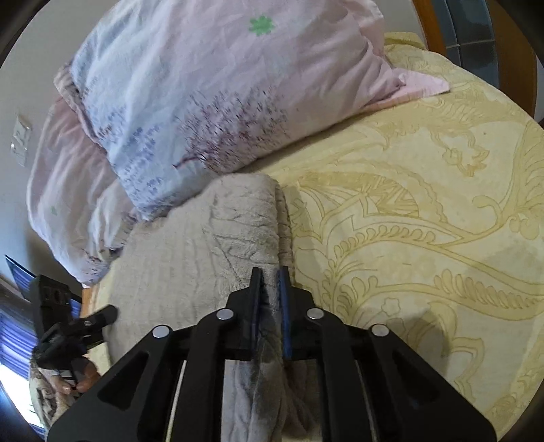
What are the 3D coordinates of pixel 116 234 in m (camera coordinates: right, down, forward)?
(-0.304, 0.025, 0.328)

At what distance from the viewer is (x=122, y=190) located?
30.6 cm

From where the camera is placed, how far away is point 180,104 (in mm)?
174

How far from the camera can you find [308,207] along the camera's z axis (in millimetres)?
169

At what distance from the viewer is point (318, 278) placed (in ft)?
0.44

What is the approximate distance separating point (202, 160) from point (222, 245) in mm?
126

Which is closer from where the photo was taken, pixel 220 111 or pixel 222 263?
pixel 222 263

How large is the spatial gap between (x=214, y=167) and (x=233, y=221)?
112mm

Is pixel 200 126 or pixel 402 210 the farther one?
pixel 200 126

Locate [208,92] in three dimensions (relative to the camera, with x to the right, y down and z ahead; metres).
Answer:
(-0.060, -0.122, 0.165)

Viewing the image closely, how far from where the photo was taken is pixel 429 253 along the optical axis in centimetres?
10.1

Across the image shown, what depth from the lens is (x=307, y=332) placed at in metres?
0.07

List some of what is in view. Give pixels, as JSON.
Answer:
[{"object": "wall", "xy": [30, 68]}, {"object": "switch plate", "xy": [19, 139]}]

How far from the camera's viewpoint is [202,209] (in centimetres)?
17.0

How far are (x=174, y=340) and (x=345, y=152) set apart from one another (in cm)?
18.8

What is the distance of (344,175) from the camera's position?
0.543ft

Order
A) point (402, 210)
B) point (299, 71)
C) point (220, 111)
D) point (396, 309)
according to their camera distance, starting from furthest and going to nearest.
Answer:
point (220, 111), point (299, 71), point (402, 210), point (396, 309)

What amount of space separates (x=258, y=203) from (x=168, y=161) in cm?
14.8
